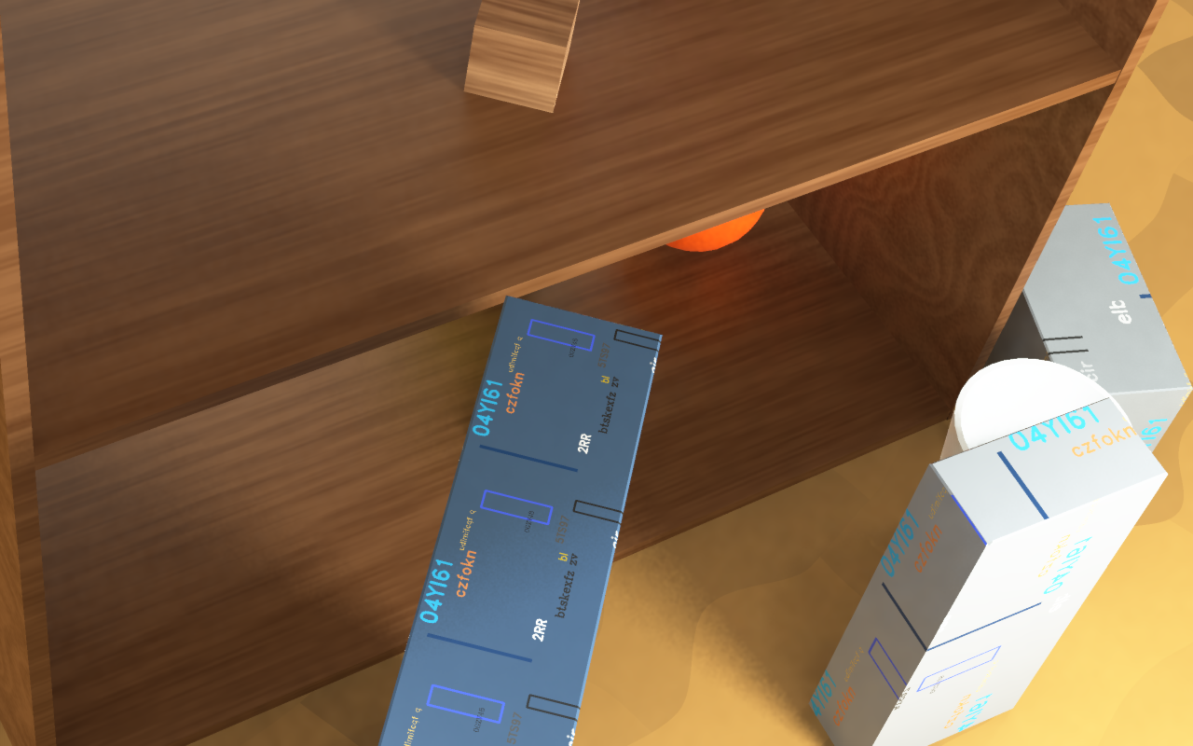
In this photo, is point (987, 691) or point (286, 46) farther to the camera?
point (987, 691)

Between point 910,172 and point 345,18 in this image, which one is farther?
point 910,172

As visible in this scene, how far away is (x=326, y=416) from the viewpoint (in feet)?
3.322

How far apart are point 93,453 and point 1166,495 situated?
1.723 feet

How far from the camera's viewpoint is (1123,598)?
103.5 centimetres

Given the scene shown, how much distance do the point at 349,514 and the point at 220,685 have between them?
0.105 metres

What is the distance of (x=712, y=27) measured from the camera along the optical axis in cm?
86.2

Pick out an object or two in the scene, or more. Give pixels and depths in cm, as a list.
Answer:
- cube (521, 50): 79.7 cm

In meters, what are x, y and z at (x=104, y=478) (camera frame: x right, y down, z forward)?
(-0.223, 0.048, 0.972)

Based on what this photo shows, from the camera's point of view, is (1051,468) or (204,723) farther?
(204,723)

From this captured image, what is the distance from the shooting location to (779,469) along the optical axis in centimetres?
103.7

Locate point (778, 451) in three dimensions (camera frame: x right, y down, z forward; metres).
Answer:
(0.089, 0.038, 1.044)

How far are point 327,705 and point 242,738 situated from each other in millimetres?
39

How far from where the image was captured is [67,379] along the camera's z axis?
0.709m

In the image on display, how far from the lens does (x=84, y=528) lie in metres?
0.955

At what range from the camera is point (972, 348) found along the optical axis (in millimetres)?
1043

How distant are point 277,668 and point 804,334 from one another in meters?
0.328

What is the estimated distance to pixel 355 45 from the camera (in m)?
0.824
